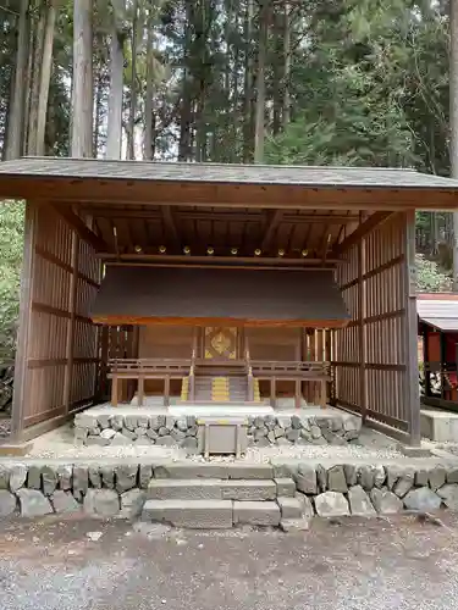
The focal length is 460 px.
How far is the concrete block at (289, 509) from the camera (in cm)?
443.4
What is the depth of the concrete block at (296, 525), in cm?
433.2
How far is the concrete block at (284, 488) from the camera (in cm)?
464.8
